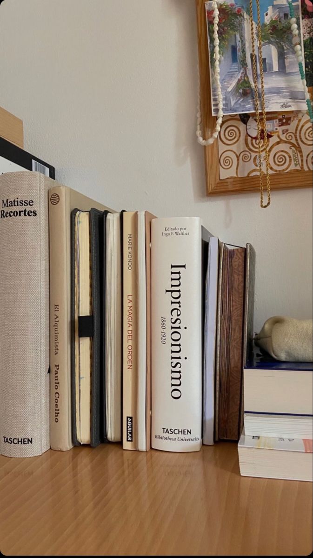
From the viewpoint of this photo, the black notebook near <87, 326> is 0.66 metres away.
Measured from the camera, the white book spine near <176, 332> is 0.64 metres away.
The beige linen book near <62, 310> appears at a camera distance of 0.66 metres.
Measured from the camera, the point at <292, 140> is 0.73 metres away.
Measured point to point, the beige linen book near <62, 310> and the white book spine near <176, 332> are 0.10 metres apart.
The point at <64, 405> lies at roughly 0.66 metres from the camera.
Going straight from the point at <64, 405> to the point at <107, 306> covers 0.09 metres.
